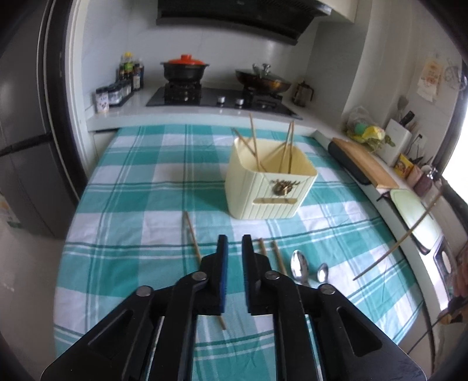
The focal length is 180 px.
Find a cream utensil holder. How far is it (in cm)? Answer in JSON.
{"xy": [256, 195], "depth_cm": 32.7}
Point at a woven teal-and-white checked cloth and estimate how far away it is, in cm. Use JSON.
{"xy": [129, 238], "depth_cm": 29.1}
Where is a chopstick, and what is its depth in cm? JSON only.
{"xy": [186, 213], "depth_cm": 36.1}
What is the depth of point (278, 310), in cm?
5.6
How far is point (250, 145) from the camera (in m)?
0.39
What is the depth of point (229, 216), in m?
0.38
